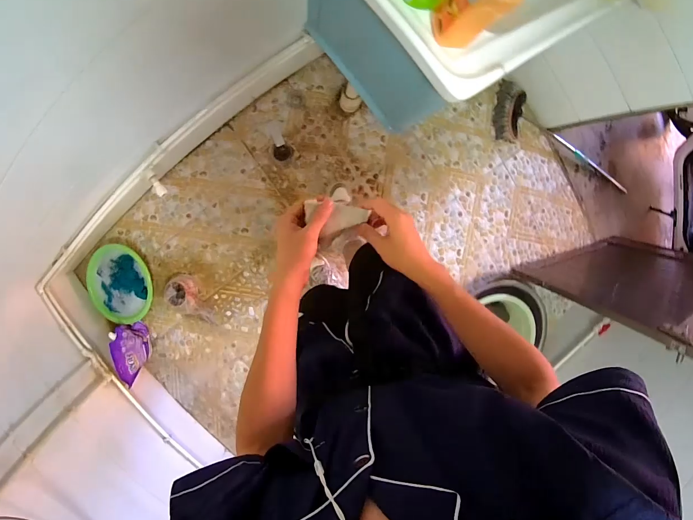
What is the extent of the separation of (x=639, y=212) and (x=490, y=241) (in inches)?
41.51

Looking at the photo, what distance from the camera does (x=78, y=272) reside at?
4.162 feet

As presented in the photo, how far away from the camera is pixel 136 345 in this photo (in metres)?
1.215

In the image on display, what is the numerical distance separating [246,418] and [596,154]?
181.5 centimetres

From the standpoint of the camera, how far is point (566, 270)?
145.3 centimetres

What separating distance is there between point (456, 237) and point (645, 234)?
4.182 ft

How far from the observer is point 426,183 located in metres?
1.383

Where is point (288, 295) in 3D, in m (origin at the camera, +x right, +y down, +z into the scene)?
(-0.076, 0.046, 0.449)

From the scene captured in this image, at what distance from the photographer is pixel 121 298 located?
1227 mm

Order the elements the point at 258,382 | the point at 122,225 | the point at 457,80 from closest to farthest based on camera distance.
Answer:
1. the point at 258,382
2. the point at 457,80
3. the point at 122,225

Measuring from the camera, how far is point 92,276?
117.5cm

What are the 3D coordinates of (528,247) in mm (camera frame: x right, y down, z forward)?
(837, -49, 1432)

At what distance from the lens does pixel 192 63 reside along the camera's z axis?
720 mm

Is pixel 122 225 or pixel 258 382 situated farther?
pixel 122 225

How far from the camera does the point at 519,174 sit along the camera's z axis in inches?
54.41

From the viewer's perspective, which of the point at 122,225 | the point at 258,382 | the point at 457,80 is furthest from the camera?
the point at 122,225

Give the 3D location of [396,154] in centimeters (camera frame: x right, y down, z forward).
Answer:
(20.3, -42.8, 134.8)

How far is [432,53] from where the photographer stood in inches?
19.35

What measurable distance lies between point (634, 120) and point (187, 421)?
2814mm

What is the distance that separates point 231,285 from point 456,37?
121.5 centimetres

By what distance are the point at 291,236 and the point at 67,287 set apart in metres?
1.281

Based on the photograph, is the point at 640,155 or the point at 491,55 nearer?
the point at 491,55
